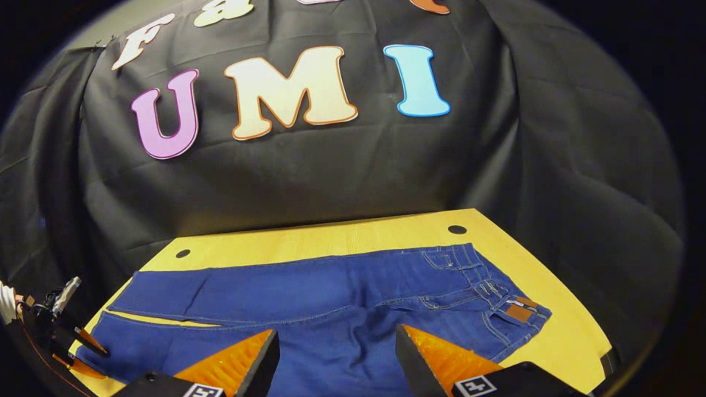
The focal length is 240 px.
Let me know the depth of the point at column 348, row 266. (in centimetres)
About 45.1 cm.
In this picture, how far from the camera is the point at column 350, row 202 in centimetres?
Maybe 63.3 cm.
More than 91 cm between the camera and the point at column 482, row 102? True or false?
false
